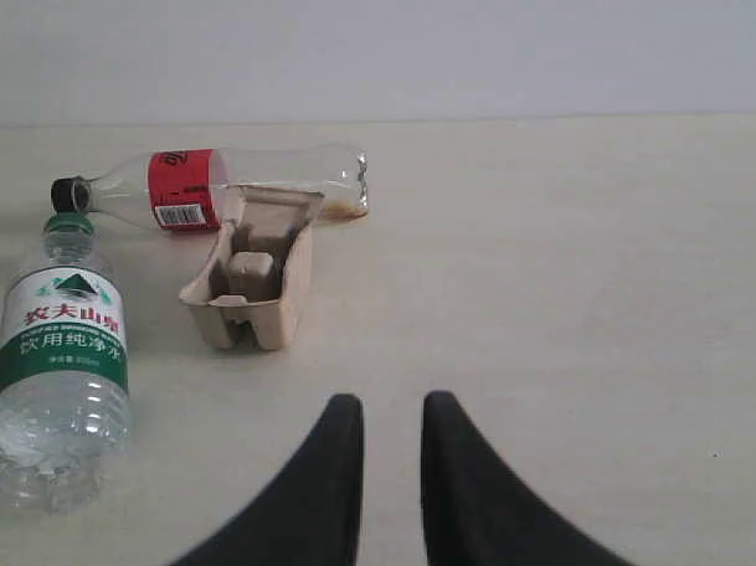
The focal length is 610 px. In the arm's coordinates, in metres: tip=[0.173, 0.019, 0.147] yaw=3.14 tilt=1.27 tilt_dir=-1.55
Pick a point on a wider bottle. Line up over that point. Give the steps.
Wider bottle: pixel (62, 360)
Spot straight below the gripper: below the picture
Offset right in the picture: about -0.165 m
Offset up in the picture: about 0.138 m
Picture right, in the arm's axes = (cos(yaw), sin(yaw)) = (cos(3.14), sin(3.14)) = (-1.000, 0.002)
Picture up, in the arm's axes = (-sin(yaw), cos(yaw)) = (-0.002, -1.000)
Move = offset right * picture right + offset up * picture up = -0.165 * (-1.000, 0.002) + 0.138 * (-0.002, -1.000) = (0.165, -0.138) m
Goal = tip + move = (0.173, 0.019) + (0.165, -0.138) = (0.338, -0.119) m
Distance to move = sqrt(0.165^2 + (-0.138)^2) = 0.215 m
Already lined up (within 0.02 m)? 0.215 >= 0.02, so no
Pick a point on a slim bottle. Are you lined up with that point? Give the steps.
Slim bottle: pixel (212, 186)
Spot straight below the gripper: below the picture
Offset right in the picture: about -0.143 m
Offset up in the picture: about 0.335 m
Picture right, in the arm's axes = (cos(yaw), sin(yaw)) = (cos(3.14), sin(3.14)) = (-1.000, 0.002)
Picture up, in the arm's axes = (-sin(yaw), cos(yaw)) = (-0.002, -1.000)
Move = offset right * picture right + offset up * picture up = -0.143 * (-1.000, 0.002) + 0.335 * (-0.002, -1.000) = (0.142, -0.335) m
Goal = tip + move = (0.173, 0.019) + (0.142, -0.335) = (0.315, -0.316) m
Distance to move = sqrt(0.142^2 + (-0.335)^2) = 0.364 m
Lined up (within 0.02 m)? 0.364 >= 0.02, so no
